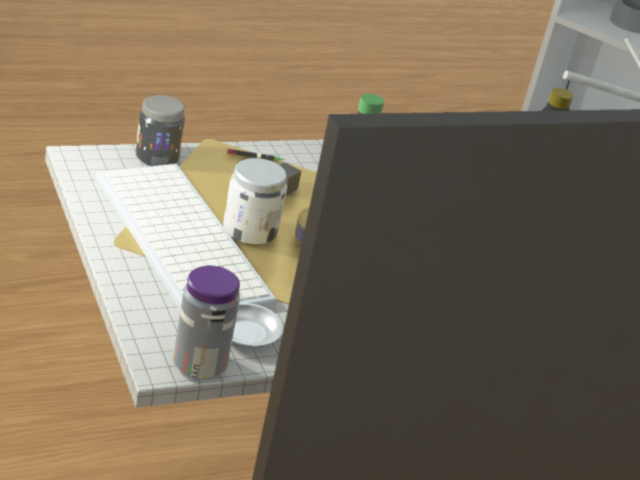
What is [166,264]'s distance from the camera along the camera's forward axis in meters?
1.637

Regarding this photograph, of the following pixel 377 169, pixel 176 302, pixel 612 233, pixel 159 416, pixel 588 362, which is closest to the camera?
pixel 377 169

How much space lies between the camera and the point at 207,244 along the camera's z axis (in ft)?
5.562

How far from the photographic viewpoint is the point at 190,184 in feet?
5.994

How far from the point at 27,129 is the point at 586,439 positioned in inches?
106.80

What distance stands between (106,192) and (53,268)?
1308mm

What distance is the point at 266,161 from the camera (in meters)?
1.741

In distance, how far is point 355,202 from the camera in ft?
2.922

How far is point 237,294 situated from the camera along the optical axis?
1.432 metres

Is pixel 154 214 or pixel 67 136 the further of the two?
pixel 67 136

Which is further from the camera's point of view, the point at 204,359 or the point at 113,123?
the point at 113,123

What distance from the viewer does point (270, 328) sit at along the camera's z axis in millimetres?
1578

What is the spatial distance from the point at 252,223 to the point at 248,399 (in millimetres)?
1113

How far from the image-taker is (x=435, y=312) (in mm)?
989

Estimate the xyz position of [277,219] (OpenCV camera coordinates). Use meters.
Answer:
(-0.061, -0.029, 1.734)

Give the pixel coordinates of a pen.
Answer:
(253,154)

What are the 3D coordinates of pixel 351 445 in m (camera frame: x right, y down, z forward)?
(0.027, 0.178, 1.046)

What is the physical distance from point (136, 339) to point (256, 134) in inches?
92.22
